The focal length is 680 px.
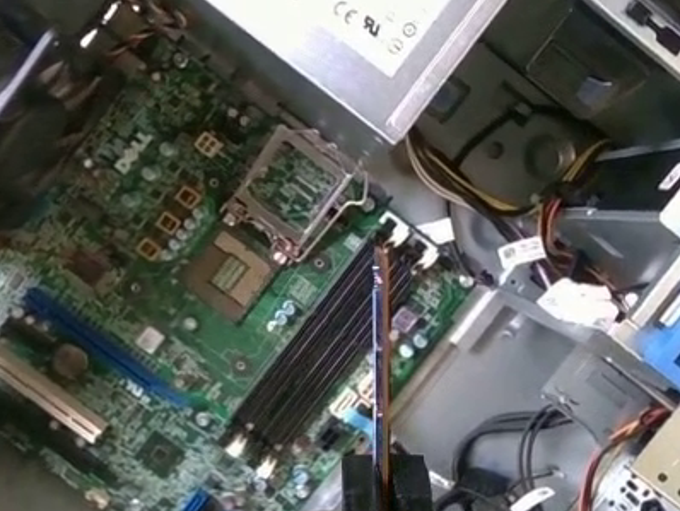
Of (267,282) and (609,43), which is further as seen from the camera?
(267,282)

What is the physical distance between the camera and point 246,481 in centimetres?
39.7

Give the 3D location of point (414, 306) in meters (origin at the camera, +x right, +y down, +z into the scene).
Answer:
(0.043, 0.030, 0.392)

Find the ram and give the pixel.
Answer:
(381, 344)

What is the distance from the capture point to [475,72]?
1.289 feet

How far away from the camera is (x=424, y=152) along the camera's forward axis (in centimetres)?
37.7

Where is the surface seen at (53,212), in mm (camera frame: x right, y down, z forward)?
(-163, -24, 381)

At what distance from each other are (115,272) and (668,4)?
0.300m

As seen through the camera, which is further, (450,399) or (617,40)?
(450,399)

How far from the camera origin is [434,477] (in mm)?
377

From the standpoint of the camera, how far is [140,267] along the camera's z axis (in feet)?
1.262

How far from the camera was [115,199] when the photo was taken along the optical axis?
1.252 feet

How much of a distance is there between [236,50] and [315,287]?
0.466ft

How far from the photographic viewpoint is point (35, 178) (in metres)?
0.311

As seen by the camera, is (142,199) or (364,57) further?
(142,199)

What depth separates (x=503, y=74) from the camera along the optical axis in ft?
1.290

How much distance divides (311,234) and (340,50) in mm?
154

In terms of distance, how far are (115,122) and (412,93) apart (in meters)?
0.205
